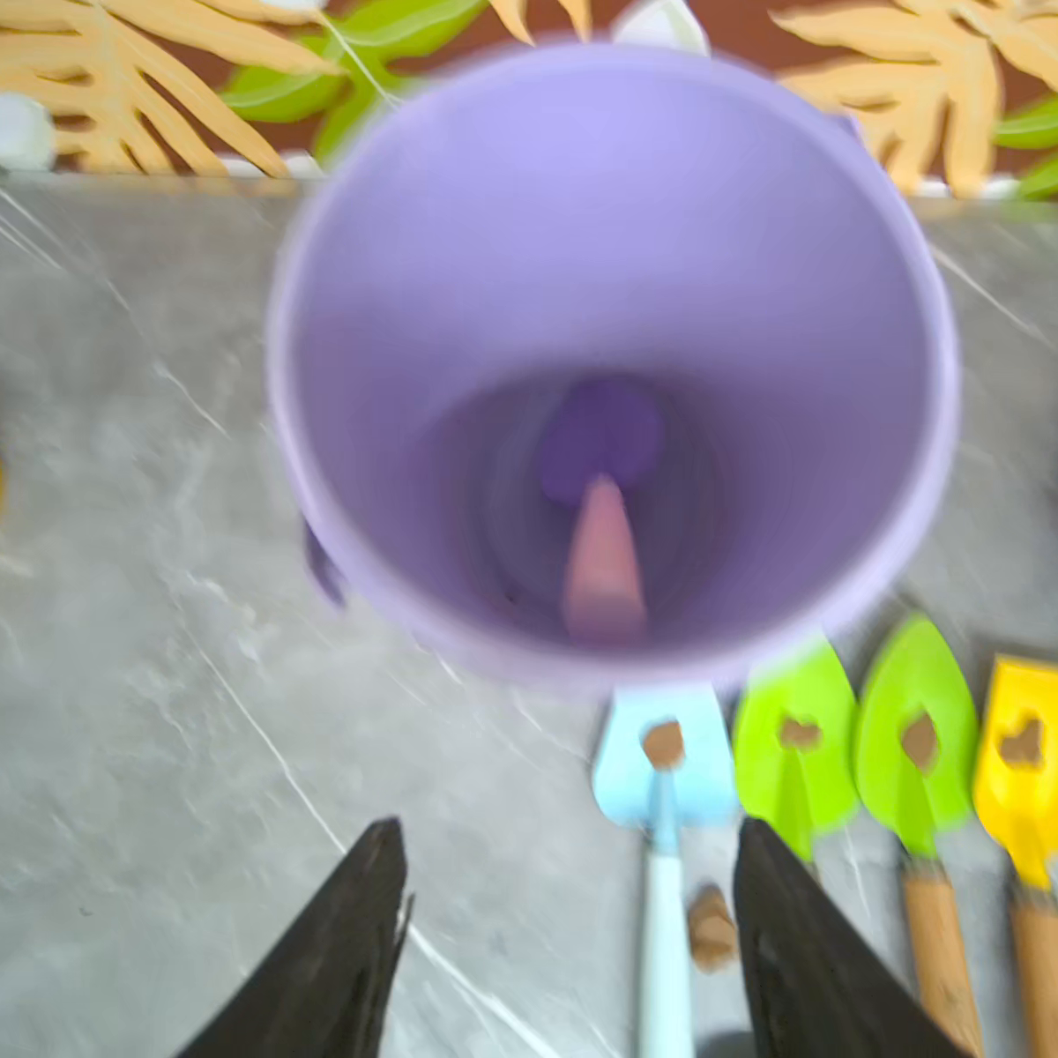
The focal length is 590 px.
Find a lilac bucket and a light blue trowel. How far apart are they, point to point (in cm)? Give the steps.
Lilac bucket: at (822, 368), depth ~ 22.3 cm
Light blue trowel: at (662, 778), depth ~ 31.0 cm
Difference in the image plane ~ 18.5 cm
Depth difference = 31.0 - 22.3 = 8.7 cm
Straight-line distance = sqrt(difference in the image plane**2 + depth difference**2) = sqrt(18.5**2 + 8.7**2) = 20.4 cm
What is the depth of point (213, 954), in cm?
29.0
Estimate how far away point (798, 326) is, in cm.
23.2
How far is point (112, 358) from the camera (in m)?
0.37
